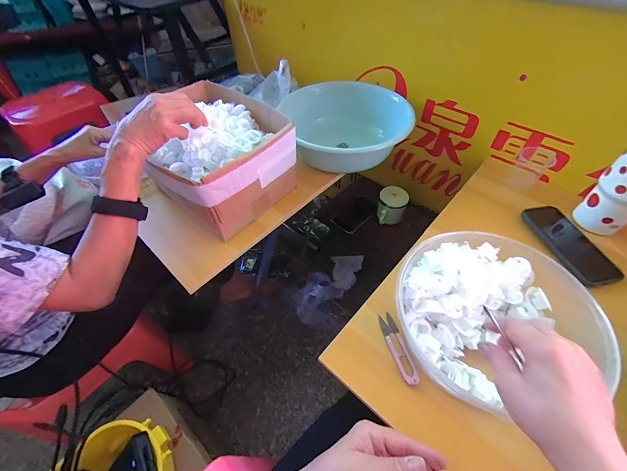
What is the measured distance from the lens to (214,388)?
85.1 cm

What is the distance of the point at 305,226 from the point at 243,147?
2.253 ft

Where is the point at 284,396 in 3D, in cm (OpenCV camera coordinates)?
(-8.6, 47.9, 84.9)

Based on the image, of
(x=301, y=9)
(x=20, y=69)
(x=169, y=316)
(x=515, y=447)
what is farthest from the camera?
(x=20, y=69)

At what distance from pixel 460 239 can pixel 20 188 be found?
83.6 cm

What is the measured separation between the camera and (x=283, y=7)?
841mm

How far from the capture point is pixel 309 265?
43.13 inches

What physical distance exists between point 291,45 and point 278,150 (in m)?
0.644

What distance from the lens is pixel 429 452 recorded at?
29.2cm

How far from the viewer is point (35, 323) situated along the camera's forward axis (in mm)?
491

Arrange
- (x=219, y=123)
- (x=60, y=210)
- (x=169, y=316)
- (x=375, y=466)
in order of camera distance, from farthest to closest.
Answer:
(x=169, y=316), (x=60, y=210), (x=219, y=123), (x=375, y=466)

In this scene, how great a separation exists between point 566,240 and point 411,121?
38.2 cm

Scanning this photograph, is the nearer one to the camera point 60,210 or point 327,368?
point 327,368

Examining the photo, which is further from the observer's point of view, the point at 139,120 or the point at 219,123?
the point at 219,123

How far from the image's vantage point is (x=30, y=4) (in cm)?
138.0

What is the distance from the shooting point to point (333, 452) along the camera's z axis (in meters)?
0.286

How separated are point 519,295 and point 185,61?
4.293 feet

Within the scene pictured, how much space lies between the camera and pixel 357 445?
0.946 feet

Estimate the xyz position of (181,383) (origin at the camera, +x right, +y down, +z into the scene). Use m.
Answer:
(-0.391, 0.437, 0.845)

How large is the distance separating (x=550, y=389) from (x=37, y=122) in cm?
157.3

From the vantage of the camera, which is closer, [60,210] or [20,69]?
[60,210]

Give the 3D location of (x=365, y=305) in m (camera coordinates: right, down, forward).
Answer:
(0.083, 0.112, 0.453)

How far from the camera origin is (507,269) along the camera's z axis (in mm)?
393
